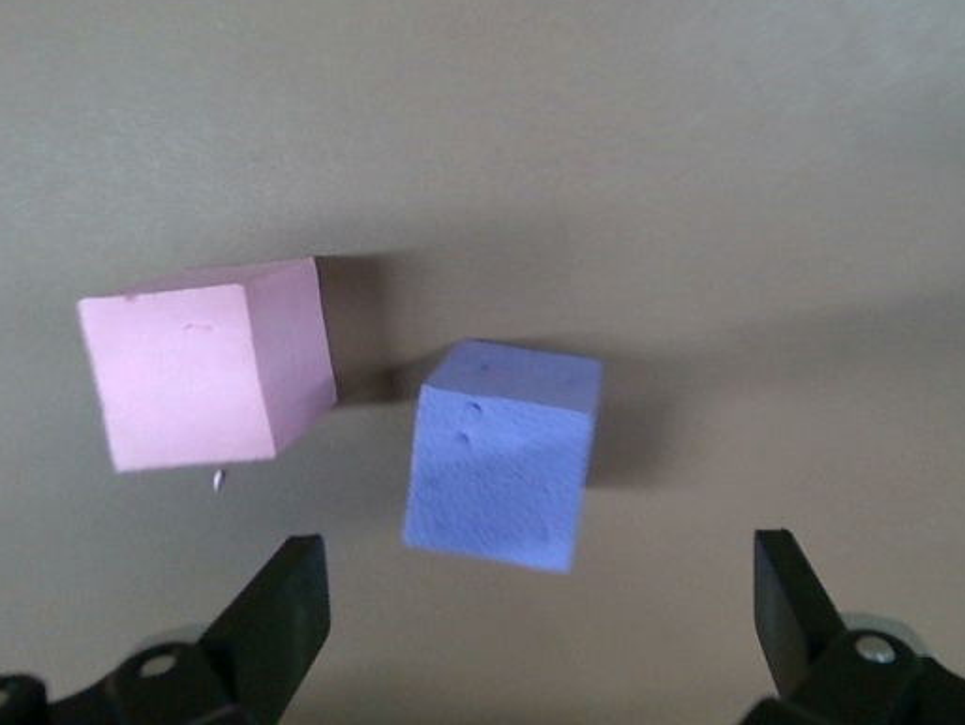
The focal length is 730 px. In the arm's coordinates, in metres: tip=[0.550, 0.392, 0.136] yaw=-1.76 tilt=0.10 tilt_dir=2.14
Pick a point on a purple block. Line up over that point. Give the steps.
Purple block: at (502, 457)
Spot straight below the gripper: (569, 426)
Gap right in the picture ≈ -0.021 m
Gap up in the picture ≈ -0.010 m
Picture right, in the arm's axes = (cos(yaw), sin(yaw)) = (cos(-1.76), sin(-1.76)) = (-0.188, -0.982)
Picture up, in the arm's axes = (-sin(yaw), cos(yaw)) = (0.982, -0.188)
Move = gap right × picture right + gap up × picture up = -0.021 × (-0.188, -0.982) + (-0.010) × (0.982, -0.188) = (-0.006, 0.023) m
Target = tip + move = (0.550, 0.392) + (-0.006, 0.023) = (0.544, 0.415) m
Distance to move = √((-0.006)² + 0.023²) = 0.024 m
Lined up already (within 0.02 m)? 0.024 ≥ 0.02, so no
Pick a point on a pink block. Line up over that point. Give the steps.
Pink block: at (207, 361)
Spot straight below the gripper: (569, 426)
Gap right in the picture ≈ -0.122 m
Gap up in the picture ≈ 0.017 m
Picture right, in the arm's axes = (cos(yaw), sin(yaw)) = (cos(-1.76), sin(-1.76)) = (-0.188, -0.982)
Picture up, in the arm's axes = (-sin(yaw), cos(yaw)) = (0.982, -0.188)
Move = gap right × picture right + gap up × picture up = -0.122 × (-0.188, -0.982) + 0.017 × (0.982, -0.188) = (0.040, 0.117) m
Target = tip + move = (0.550, 0.392) + (0.040, 0.117) = (0.590, 0.509) m
Distance to move = √(0.040² + 0.117²) = 0.124 m
Lined up already (within 0.02 m)? 0.124 ≥ 0.02, so no
